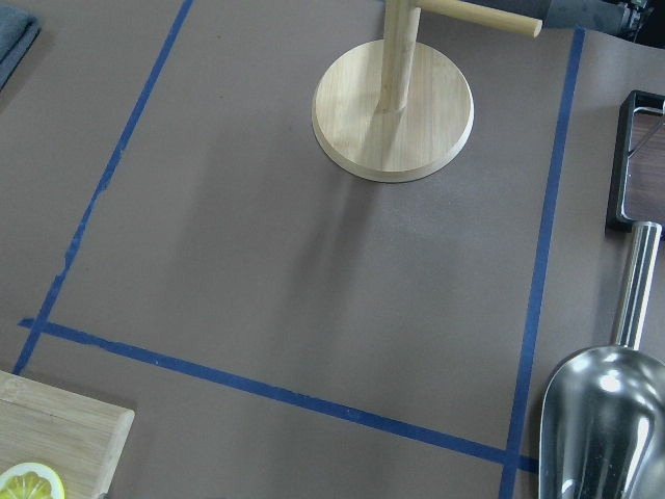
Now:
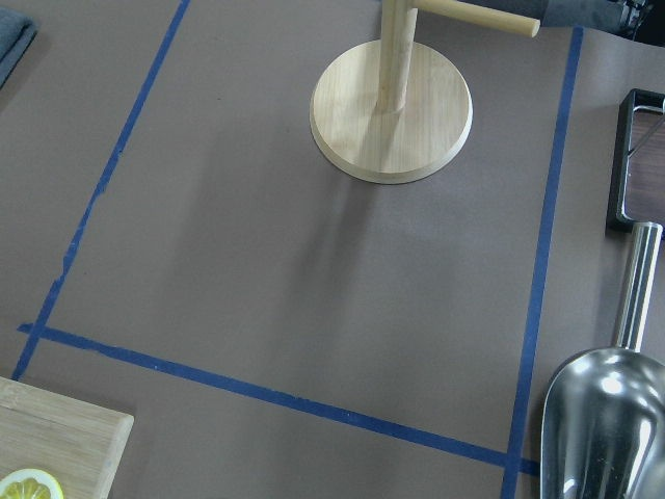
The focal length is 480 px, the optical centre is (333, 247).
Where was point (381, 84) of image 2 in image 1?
[383, 83]
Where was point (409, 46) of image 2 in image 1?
[412, 45]
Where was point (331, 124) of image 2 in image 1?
[333, 123]
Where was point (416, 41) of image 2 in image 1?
[418, 40]
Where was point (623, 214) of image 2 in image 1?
[623, 214]
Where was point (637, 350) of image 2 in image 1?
[636, 349]
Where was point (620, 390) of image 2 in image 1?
[619, 388]
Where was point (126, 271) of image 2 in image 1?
[128, 267]
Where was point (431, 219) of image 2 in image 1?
[432, 218]
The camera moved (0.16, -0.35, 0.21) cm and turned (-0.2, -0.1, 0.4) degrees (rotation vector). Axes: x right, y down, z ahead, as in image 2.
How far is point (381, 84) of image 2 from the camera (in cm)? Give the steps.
Same point in image 1: (383, 83)
Lens distortion: small
With the camera's turn undone = (383, 83) rotated by (0.2, 0.1, -0.4) degrees = (383, 81)
Shift in y = 81 − 84 = -3 px, too small to triangulate
Estimated depth ≈ 41.5 cm
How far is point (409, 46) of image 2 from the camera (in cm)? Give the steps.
Same point in image 1: (412, 45)
Lens distortion: small
With the camera's turn undone = (412, 45) rotated by (0.2, 0.1, -0.4) degrees = (412, 42)
Shift in y = 42 − 46 = -4 px, too small to triangulate
Estimated depth ≈ 36.6 cm
